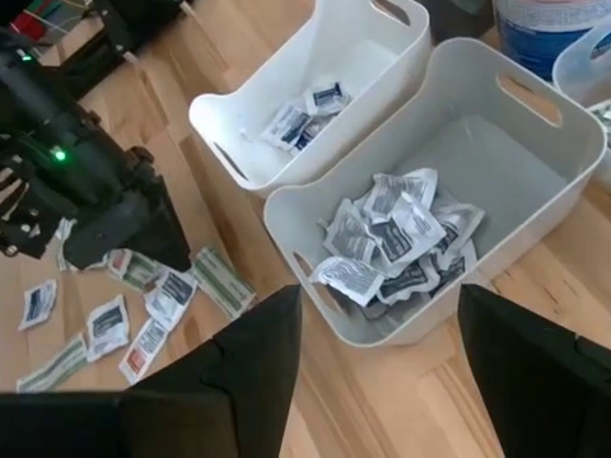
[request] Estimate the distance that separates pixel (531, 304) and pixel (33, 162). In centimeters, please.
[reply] 36.4 centimetres
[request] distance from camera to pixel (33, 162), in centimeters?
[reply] 31.2 centimetres
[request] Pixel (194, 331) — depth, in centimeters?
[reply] 39.4 centimetres
